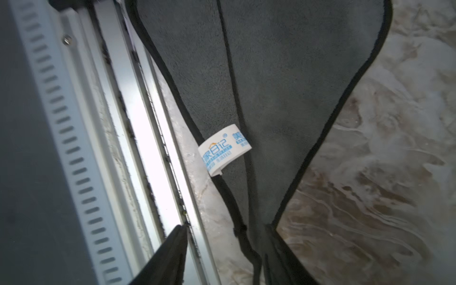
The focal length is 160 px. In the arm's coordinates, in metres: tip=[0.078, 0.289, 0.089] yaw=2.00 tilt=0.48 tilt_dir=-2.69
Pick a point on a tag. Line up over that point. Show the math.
Tag: at (227, 144)
Spot straight below the gripper: (226, 193)
Offset right in the picture: about 0.000 m
Offset up in the picture: about 0.048 m
Picture right, in the arm's axes = (cos(yaw), sin(yaw)) = (cos(2.00), sin(2.00)) = (-0.416, 0.909)
Picture up, in the arm's axes = (-sin(yaw), cos(yaw)) = (-0.909, -0.416)
Move = offset right * picture right + offset up * picture up = 0.000 * (-0.416, 0.909) + 0.048 * (-0.909, -0.416) = (-0.044, -0.020) m
New position = tip + move = (0.078, 0.289) + (-0.044, -0.020) = (0.034, 0.269) m
Distance to move = sqrt((-0.044)^2 + (-0.020)^2) = 0.048 m
Lined up before moving (within 0.02 m)? 0.048 >= 0.02, so no
